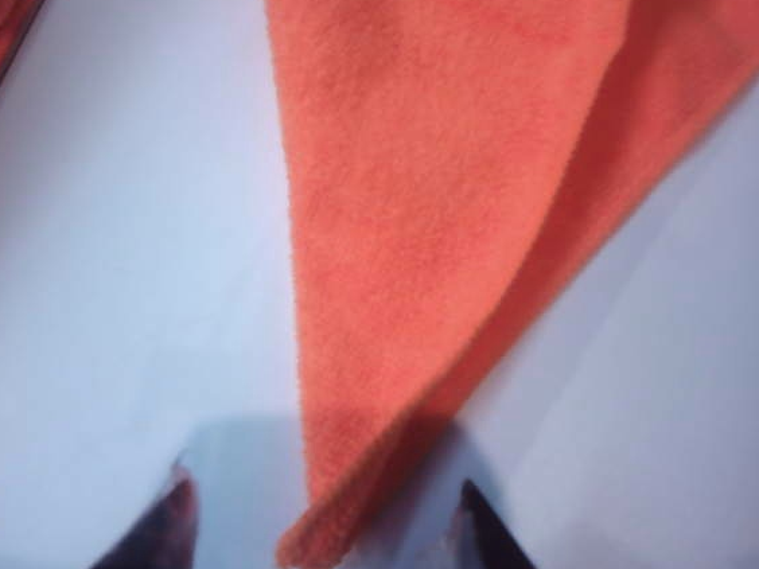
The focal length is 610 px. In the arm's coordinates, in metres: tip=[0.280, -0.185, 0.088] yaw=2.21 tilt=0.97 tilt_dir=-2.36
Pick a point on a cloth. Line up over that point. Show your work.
Cloth: at (489, 94)
Going straight down, the gripper lands at: (389, 525)
Gap right in the image ≈ 0.030 m
Gap up in the image ≈ 0.111 m
Image right, in the arm's axes = (cos(yaw), sin(yaw)) = (cos(2.21), sin(2.21)) = (-0.597, 0.803)
Image up, in the arm's axes = (-sin(yaw), cos(yaw)) = (-0.803, -0.597)
Move = gap right · image right + gap up · image up = 0.030 · (-0.597, 0.803) + 0.111 · (-0.803, -0.597) = (-0.107, -0.042) m
Target = tip + move = (0.280, -0.185) + (-0.107, -0.042) = (0.173, -0.227) m
Distance to move = √((-0.107)² + (-0.042)²) = 0.115 m
Lined up before moving (within 0.02 m)? 0.115 ≥ 0.02, so no
